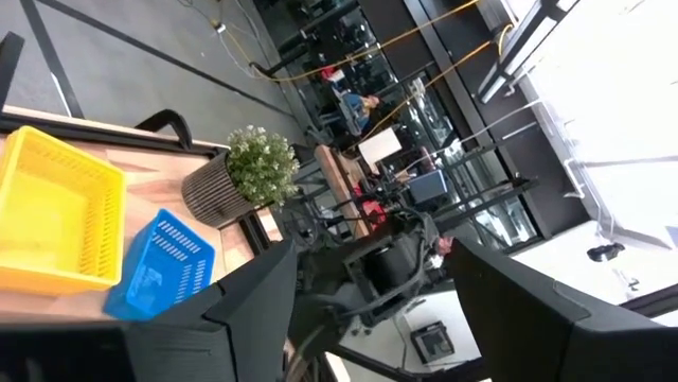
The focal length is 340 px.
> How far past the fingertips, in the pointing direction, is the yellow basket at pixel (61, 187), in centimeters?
Around 28.1cm forward.
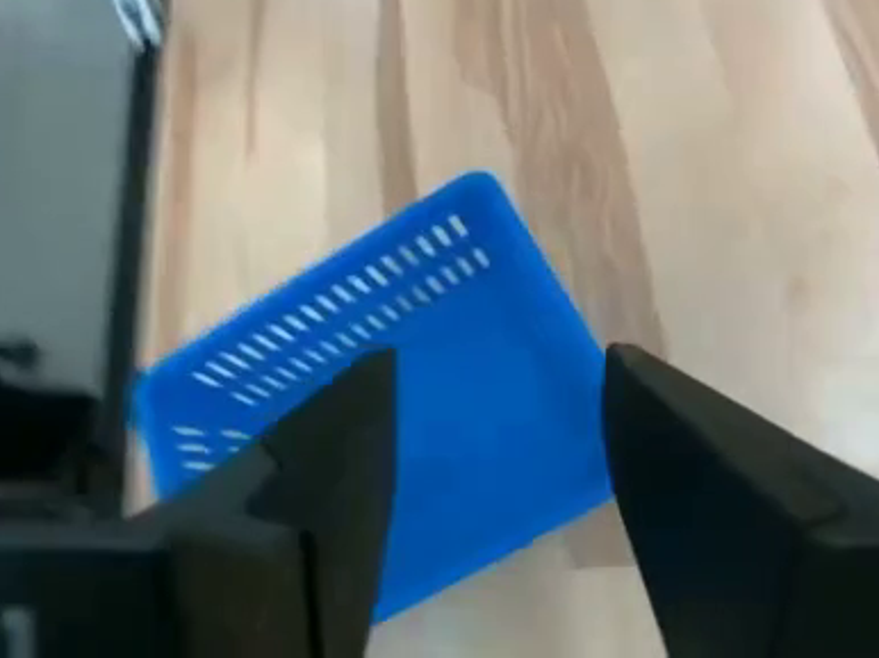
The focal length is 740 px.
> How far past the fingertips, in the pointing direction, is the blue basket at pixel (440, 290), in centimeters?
Around 17.9cm forward.
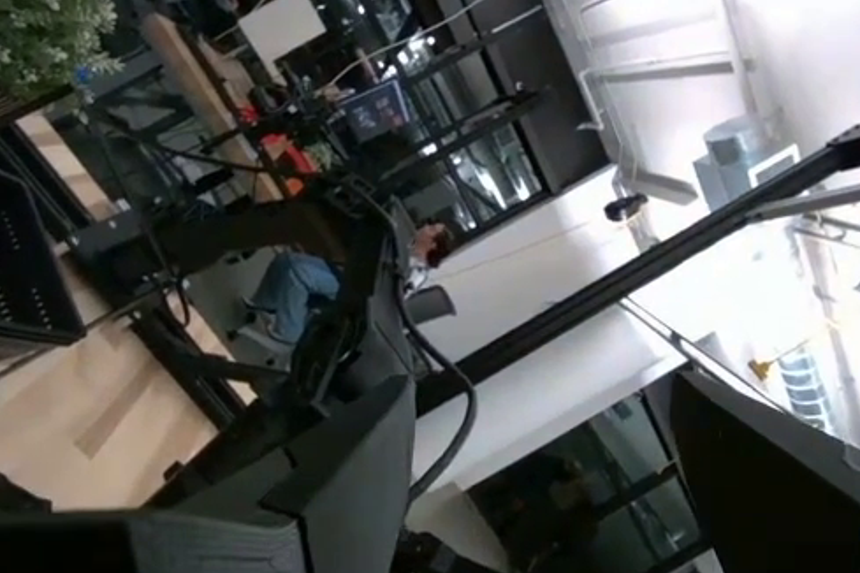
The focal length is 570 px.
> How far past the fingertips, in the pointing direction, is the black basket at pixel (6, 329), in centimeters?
Around 25.4cm forward.
